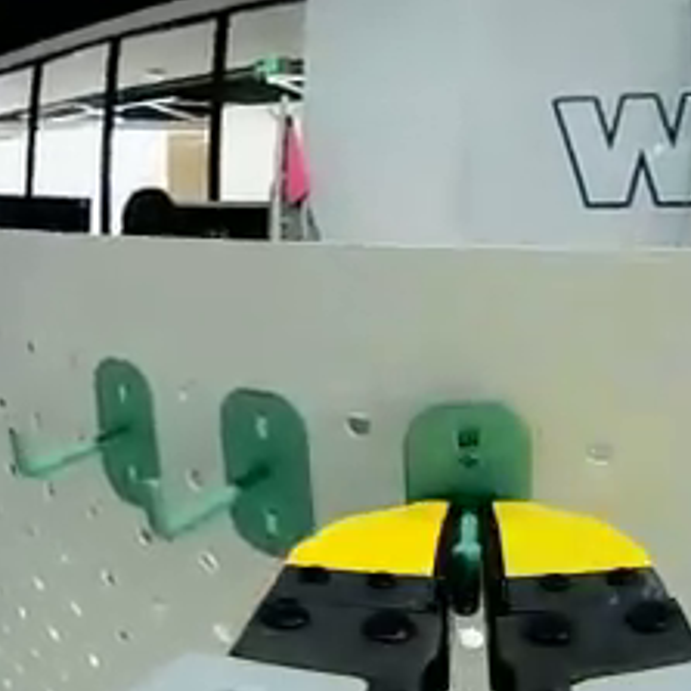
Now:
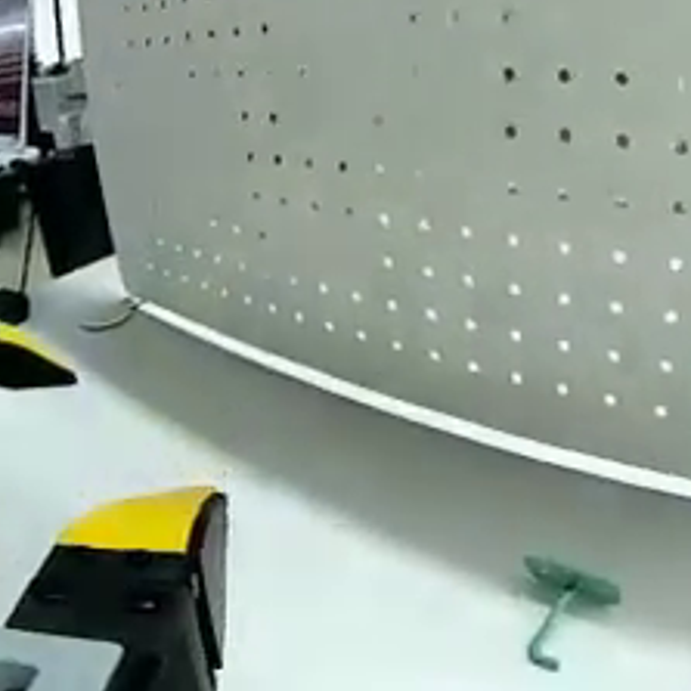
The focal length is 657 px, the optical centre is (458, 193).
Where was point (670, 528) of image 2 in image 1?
out of view
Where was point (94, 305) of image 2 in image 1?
out of view
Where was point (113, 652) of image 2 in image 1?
on the gripper
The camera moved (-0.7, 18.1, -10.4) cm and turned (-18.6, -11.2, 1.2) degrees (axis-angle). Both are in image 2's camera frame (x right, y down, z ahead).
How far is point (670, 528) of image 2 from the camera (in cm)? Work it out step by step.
Same point in image 1: out of view, so can't triangulate
Estimated depth ≈ 27.6 cm
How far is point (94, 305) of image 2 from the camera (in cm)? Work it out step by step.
Same point in image 1: out of view, so can't triangulate
Estimated depth ≈ 54.4 cm
